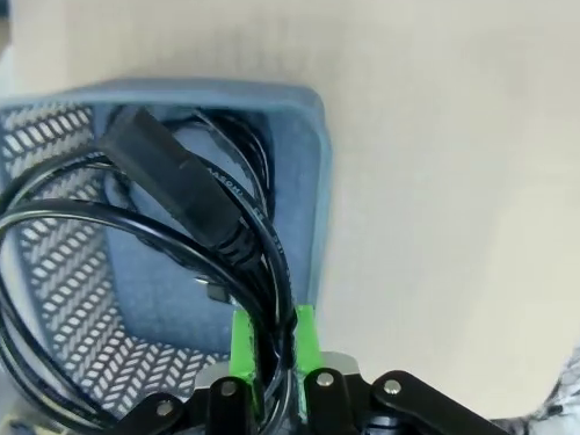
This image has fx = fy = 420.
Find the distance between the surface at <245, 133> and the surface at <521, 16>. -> roughly 9.3 inches
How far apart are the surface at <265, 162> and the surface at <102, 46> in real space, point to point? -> roughly 6.9 inches
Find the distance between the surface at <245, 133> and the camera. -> roughly 12.5 inches
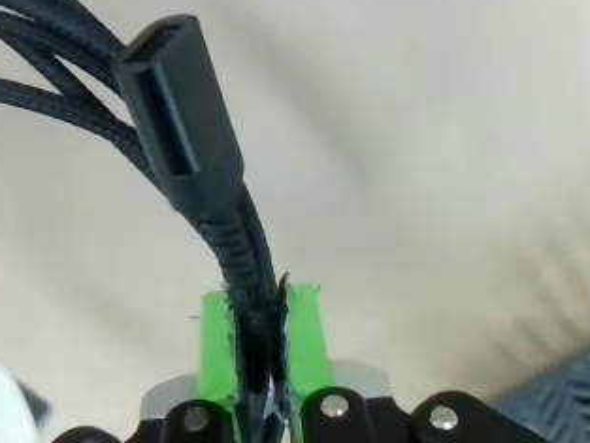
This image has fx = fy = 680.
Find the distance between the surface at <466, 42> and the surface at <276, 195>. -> roughly 3.9 inches
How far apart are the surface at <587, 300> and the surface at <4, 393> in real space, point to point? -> roughly 12.4 inches
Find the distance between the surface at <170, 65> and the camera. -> roughly 4.2 inches
